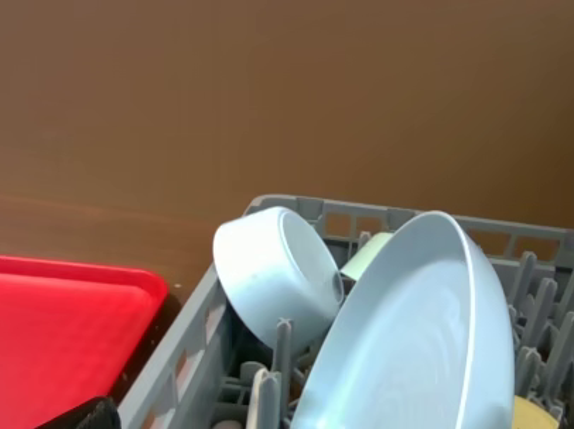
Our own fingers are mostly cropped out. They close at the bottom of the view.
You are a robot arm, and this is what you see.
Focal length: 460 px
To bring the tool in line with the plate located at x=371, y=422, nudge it right.
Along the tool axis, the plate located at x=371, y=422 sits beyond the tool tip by 106 millimetres.
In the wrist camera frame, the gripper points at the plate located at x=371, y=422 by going down.
